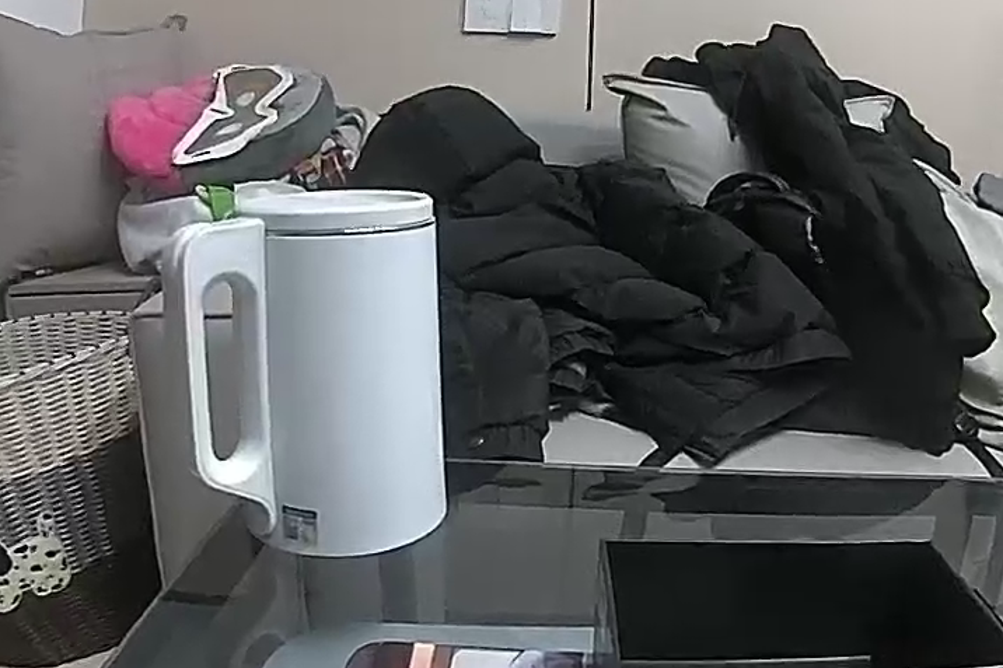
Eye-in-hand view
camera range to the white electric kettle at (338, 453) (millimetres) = 516
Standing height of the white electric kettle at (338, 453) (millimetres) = 212
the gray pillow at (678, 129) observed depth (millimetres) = 1191
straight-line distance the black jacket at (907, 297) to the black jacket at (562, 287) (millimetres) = 423
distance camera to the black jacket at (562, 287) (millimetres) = 1074
